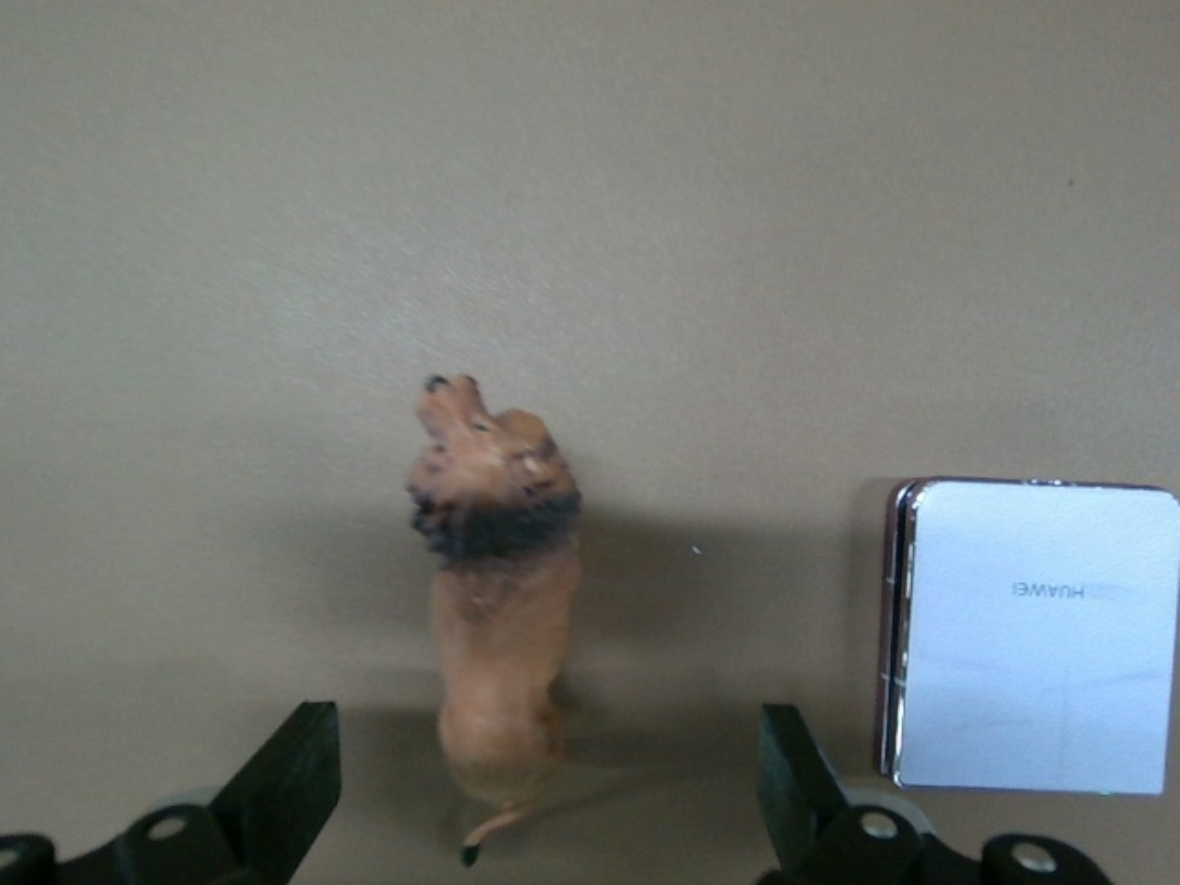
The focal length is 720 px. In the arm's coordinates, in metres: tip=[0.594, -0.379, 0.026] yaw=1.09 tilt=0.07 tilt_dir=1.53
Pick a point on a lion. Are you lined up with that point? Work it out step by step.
Lion: at (493, 489)
Spot straight below the gripper: (550, 720)
Error right in the picture ≈ -0.009 m
Error up in the picture ≈ 0.057 m
Picture right, in the arm's axes = (cos(yaw), sin(yaw)) = (cos(1.09), sin(1.09)) = (0.462, 0.887)
Picture up, in the arm's axes = (-sin(yaw), cos(yaw)) = (-0.887, 0.462)
Move = error right · picture right + error up · picture up = -0.009 · (0.462, 0.887) + 0.057 · (-0.887, 0.462) = (-0.055, 0.018) m
Goal = tip + move = (0.594, -0.379) + (-0.055, 0.018) = (0.539, -0.361) m
Distance to move = √((-0.055)² + 0.018²) = 0.058 m
Lined up (within 0.02 m)? 0.058 ≥ 0.02, so no
